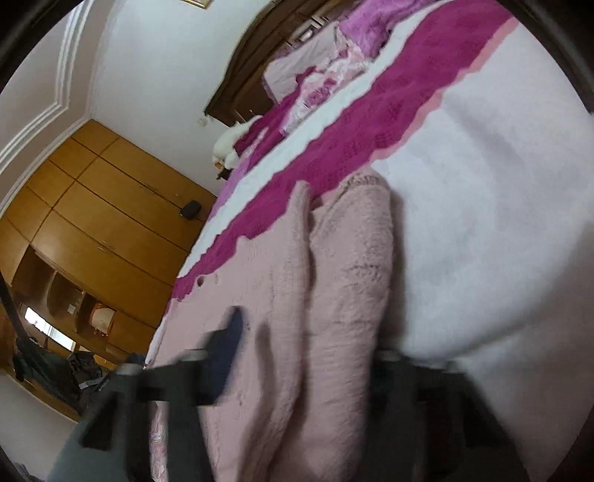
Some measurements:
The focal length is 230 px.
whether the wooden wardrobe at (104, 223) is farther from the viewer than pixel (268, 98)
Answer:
yep
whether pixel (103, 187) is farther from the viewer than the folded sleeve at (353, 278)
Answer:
yep
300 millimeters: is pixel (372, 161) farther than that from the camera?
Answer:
nope
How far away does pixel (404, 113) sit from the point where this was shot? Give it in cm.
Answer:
12.6
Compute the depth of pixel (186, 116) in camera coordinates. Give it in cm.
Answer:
172.8
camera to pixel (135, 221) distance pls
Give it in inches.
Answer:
72.7
